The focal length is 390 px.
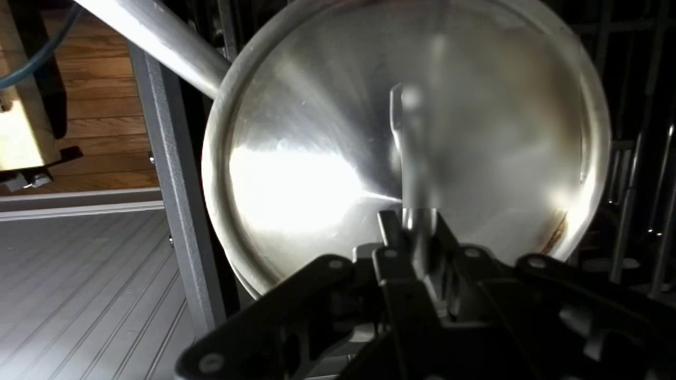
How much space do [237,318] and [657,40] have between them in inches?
16.42

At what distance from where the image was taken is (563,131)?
0.180m

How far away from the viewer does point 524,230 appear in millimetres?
189

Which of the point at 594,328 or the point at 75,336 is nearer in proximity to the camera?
the point at 594,328

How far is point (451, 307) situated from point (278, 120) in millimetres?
112

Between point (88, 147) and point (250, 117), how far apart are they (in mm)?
1403

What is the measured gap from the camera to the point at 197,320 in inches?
14.72

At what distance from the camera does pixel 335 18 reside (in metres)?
0.171

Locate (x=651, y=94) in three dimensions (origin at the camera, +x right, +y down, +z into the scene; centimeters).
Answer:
(28.0, -8.8, 34.9)

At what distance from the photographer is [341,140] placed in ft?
0.594

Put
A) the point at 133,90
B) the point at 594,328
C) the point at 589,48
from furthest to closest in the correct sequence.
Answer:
1. the point at 133,90
2. the point at 589,48
3. the point at 594,328

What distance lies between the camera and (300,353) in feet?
0.336

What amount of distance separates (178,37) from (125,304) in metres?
0.632

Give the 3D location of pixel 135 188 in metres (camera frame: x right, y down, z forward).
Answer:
(-0.724, -0.014, 1.371)

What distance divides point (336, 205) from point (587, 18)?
0.297 meters

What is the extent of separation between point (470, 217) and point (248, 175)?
10.9 cm

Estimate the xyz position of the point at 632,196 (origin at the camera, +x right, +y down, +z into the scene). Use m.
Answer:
(0.286, 0.004, 0.380)

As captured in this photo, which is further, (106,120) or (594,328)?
(106,120)

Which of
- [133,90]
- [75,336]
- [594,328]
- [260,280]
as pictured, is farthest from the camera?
[133,90]

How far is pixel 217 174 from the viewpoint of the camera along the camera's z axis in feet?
0.609

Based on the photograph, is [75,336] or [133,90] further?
[133,90]

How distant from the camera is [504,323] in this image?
0.088m

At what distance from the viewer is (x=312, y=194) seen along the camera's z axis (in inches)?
7.44
